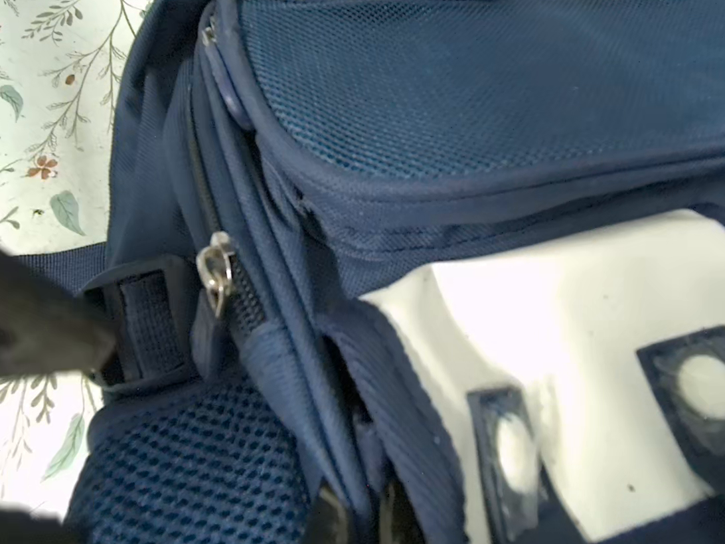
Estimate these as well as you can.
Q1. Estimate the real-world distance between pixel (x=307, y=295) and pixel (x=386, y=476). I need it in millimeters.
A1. 37 millimeters

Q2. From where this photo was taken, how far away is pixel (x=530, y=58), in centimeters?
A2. 14 centimeters

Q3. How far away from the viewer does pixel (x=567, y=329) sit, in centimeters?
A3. 11 centimeters

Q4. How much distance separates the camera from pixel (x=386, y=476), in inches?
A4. 3 inches

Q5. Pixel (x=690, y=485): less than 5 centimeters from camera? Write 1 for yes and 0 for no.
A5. 0

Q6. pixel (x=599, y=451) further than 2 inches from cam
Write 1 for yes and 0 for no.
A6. 1

